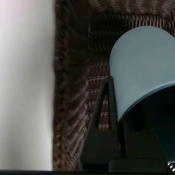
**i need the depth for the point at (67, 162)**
Around 0.185 meters.

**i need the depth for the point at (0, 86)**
Around 0.272 meters.

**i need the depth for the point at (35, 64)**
Around 0.269 meters.

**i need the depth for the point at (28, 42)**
Around 0.264 meters.

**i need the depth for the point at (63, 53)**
Around 0.165 meters.

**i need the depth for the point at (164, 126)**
Around 0.125 meters.

